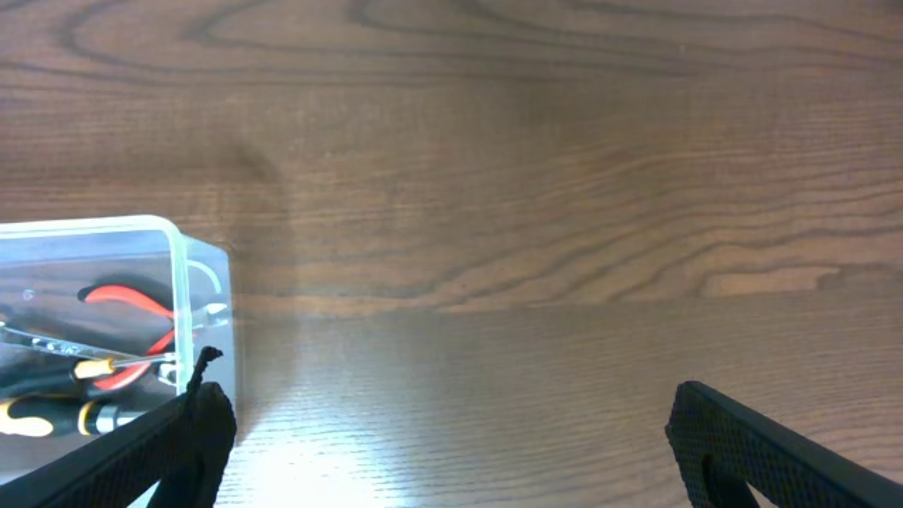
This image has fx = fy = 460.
hmm, the red pliers... left of my hand or right? Answer in a sentence.
That's left.
How far ahead of your fingertips is the red pliers, counting only the way the gripper faces in inches? Roughly is fine. Answer in a sentence.
The red pliers is 9 inches ahead.
